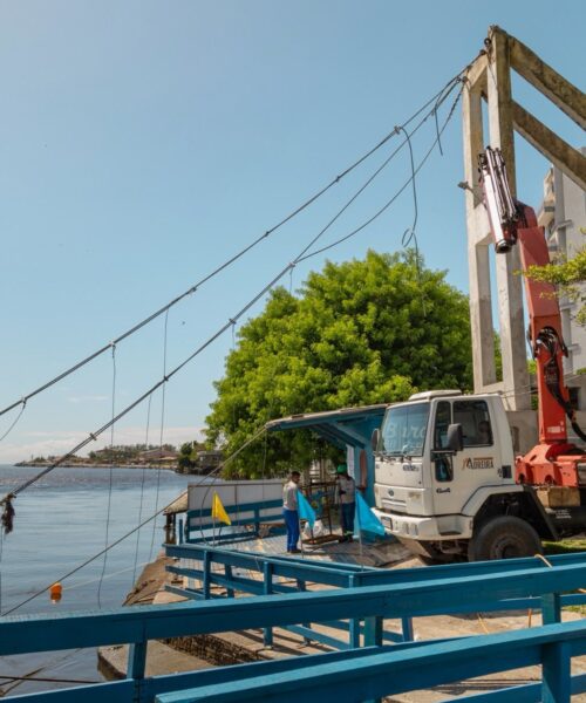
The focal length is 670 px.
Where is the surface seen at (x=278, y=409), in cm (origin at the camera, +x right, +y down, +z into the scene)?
(-63, 248, 2869)

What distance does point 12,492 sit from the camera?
26.4 feet

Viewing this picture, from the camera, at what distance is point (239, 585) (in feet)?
30.8

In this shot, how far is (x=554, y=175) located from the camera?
47.3 meters

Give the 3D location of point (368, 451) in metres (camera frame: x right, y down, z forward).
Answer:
(1.99, 2.64, 17.67)

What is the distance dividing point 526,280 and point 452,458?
4.28 m

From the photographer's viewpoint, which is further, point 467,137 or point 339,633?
point 467,137

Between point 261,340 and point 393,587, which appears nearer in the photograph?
point 393,587

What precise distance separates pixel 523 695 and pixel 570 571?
1.28 meters

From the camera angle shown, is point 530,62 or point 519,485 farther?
point 530,62

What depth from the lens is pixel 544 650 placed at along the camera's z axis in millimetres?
3168

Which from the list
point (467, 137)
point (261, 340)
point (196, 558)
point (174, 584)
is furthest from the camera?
point (261, 340)

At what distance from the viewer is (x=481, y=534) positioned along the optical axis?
10.9 metres

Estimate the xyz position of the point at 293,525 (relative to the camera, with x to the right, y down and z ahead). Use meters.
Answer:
(0.01, 4.06, 15.68)

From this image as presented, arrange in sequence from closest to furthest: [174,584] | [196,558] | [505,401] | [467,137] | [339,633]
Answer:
[339,633] → [196,558] → [174,584] → [505,401] → [467,137]

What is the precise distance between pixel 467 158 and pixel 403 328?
8.93 meters

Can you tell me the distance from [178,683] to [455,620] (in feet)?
21.5

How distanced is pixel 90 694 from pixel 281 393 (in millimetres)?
24130

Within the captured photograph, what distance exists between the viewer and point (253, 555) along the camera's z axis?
8.70 metres

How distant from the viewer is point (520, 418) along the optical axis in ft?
58.0

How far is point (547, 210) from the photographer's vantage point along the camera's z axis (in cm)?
4978

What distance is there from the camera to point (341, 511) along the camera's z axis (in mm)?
17266

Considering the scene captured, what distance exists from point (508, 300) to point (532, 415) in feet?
10.3
